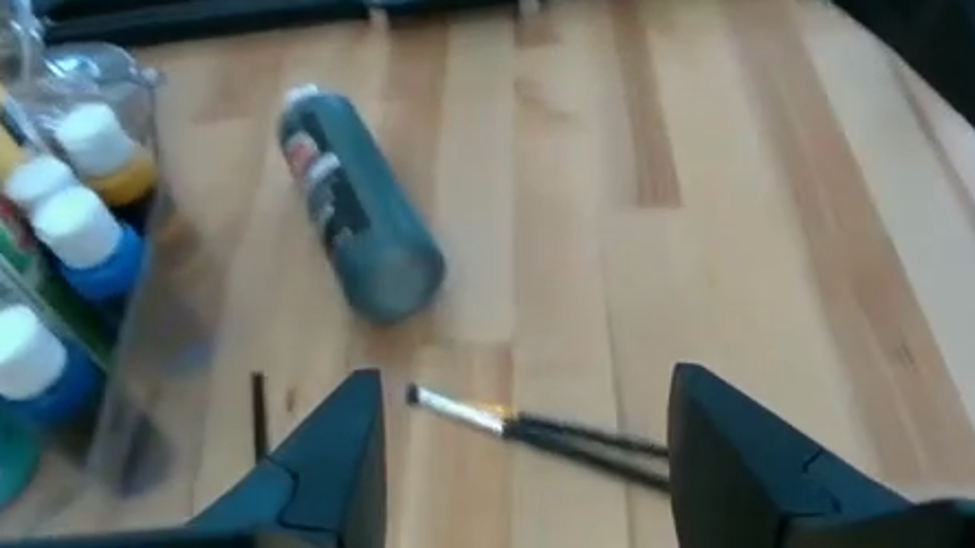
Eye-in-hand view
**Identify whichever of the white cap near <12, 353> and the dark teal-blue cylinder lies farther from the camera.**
The dark teal-blue cylinder

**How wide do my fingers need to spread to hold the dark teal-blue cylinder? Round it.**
2 in

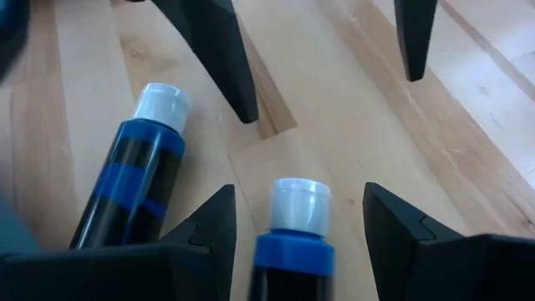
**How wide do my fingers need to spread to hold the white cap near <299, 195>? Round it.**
1 in

